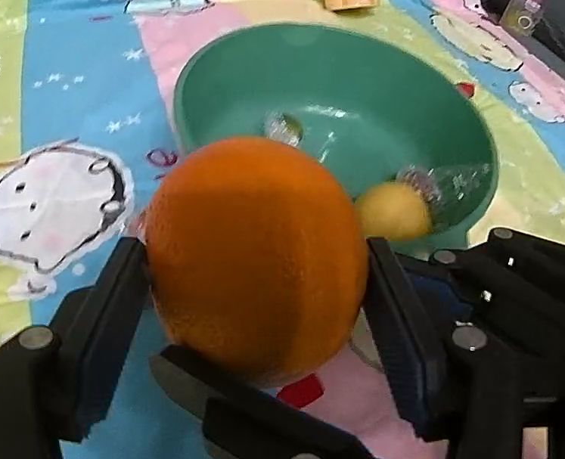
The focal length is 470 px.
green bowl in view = Yes.
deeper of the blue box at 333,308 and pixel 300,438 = Not in view.
